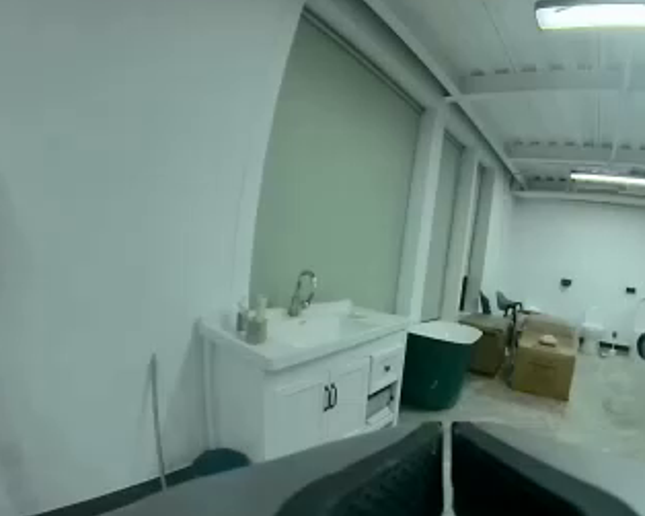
1. How far does the camera sit from point (251, 31)? A rough figure will do.
~1.4 metres
2. how far away is point (633, 295) from point (335, 214)
A rough figure will do.
~4.9 metres
3. What depth does the camera see point (251, 198) at? A rough figure will do.
~1.6 metres
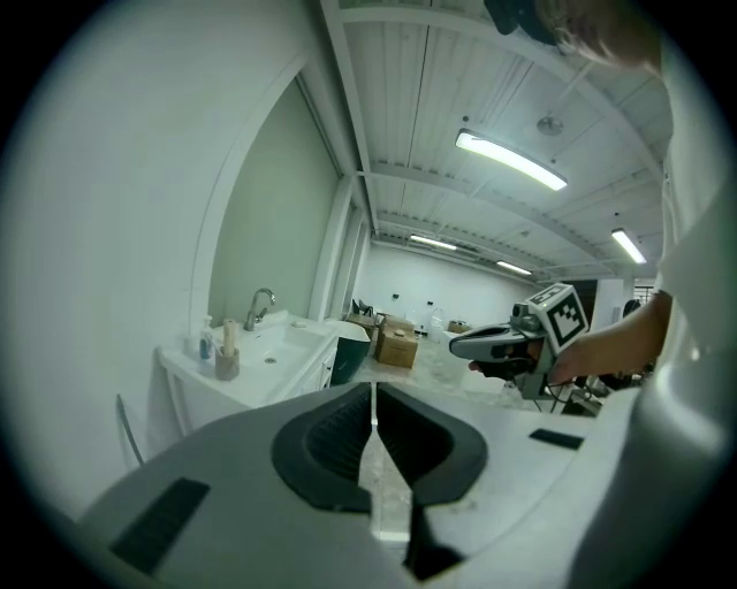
4. How far does the camera sit from point (496, 293)? A rough figure will do.
~4.8 metres
5. how far away is point (496, 293) from point (320, 287)
A rough figure will do.
~5.3 metres
6. What depth does the camera see point (320, 287) at? A rough figure will do.
~2.2 metres
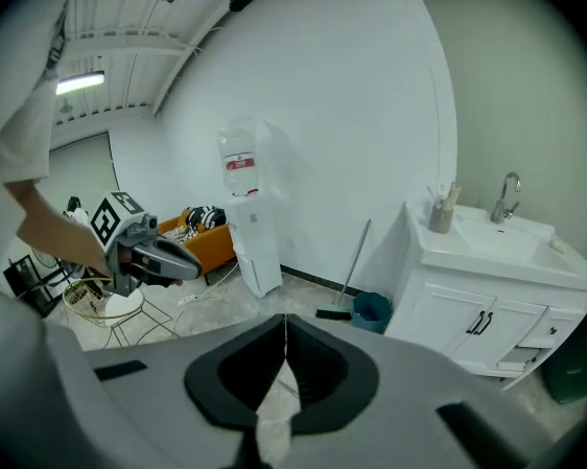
7. How far does the camera sit from point (407, 289)? A rough figure will do.
~0.5 metres
8. how far away is point (407, 289) from point (151, 178)
A rough figure will do.
~4.0 metres
9. What depth does the camera see point (195, 204) at? A rough figure will do.
~2.4 metres
